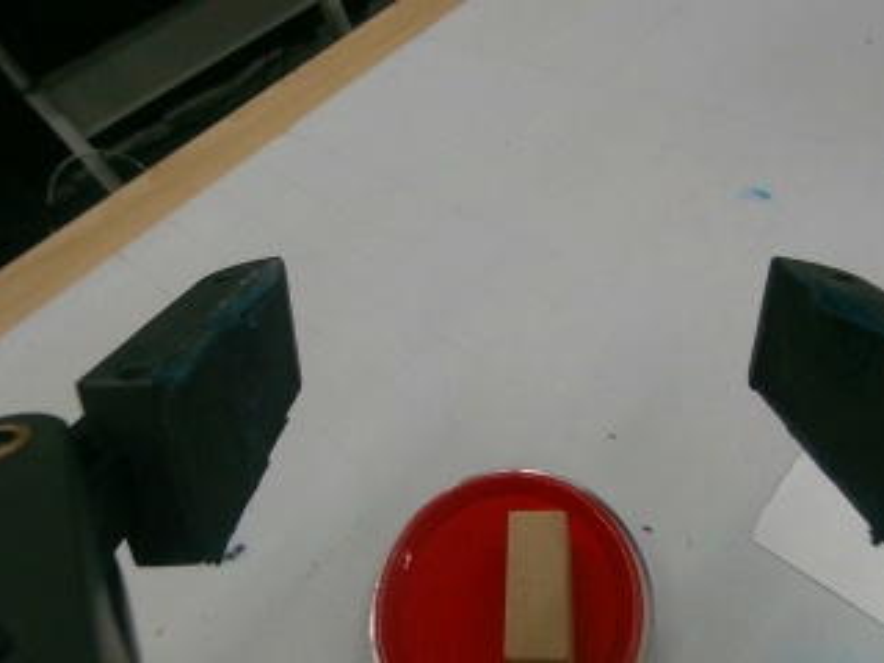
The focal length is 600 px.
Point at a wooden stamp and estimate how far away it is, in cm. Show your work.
Location: (537, 584)
Endpoints: (506, 587), (570, 587)
Apparent size = 570 - 506 = 64 px
Real size ≈ 1.5 cm
Distance = focal length × real size / apparent size = 600 × 1.5 / 64 = 14.1 cm
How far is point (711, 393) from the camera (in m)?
0.208
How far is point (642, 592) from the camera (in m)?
0.163
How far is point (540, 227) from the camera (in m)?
0.275
